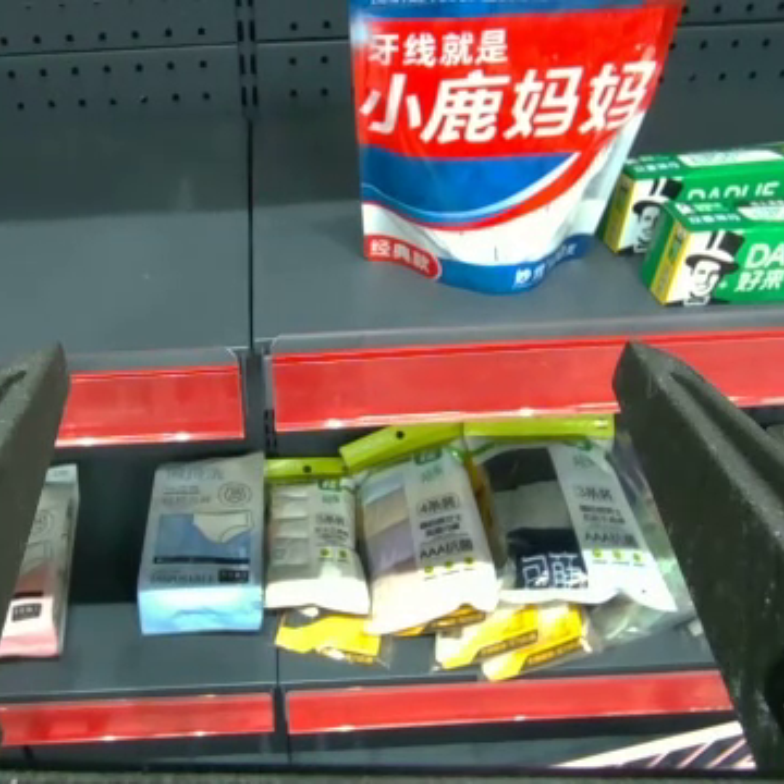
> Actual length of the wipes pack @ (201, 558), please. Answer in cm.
Estimated 17.7 cm.
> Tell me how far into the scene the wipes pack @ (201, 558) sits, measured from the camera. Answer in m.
About 0.715 m.
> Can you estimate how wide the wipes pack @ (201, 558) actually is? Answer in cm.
Just about 11.7 cm.
